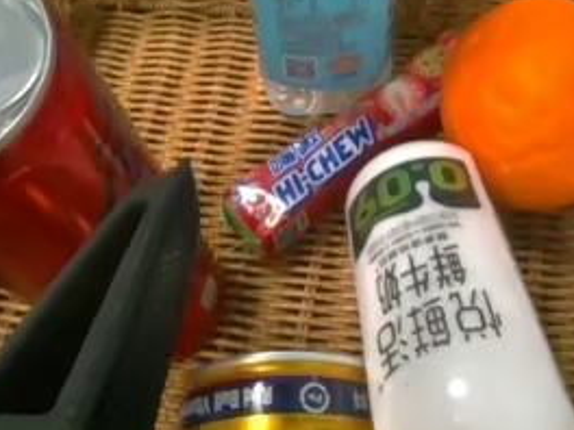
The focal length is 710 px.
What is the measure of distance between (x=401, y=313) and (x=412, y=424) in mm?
32

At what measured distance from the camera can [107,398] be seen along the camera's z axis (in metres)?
0.088

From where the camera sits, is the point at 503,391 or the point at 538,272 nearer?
the point at 503,391

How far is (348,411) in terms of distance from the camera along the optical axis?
0.633 ft

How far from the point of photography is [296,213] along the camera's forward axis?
0.898 ft

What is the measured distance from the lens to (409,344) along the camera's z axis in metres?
0.188

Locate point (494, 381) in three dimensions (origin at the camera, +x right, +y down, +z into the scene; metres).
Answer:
(0.053, 0.042, 0.173)

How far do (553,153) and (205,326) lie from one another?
139 millimetres

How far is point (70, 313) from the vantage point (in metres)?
0.098

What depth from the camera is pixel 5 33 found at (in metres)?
0.156

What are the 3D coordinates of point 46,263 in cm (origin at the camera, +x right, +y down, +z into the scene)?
(-5.8, 1.2, 18.2)

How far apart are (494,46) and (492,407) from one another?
130mm

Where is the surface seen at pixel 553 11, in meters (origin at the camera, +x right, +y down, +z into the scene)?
(0.094, -0.072, 0.241)

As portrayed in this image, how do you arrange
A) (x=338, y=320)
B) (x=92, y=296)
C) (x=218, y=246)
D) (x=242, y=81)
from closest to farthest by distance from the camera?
(x=92, y=296), (x=338, y=320), (x=218, y=246), (x=242, y=81)

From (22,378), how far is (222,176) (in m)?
0.224

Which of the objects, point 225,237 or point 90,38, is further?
point 90,38

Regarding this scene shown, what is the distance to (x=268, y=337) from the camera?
27.2 centimetres

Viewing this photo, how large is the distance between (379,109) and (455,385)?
14.2 cm

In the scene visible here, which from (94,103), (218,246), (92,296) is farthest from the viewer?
(218,246)

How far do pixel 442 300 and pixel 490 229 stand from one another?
0.118 ft

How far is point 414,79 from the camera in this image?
0.965 feet

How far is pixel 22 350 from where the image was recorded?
9.1cm

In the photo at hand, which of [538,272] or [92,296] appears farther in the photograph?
[538,272]
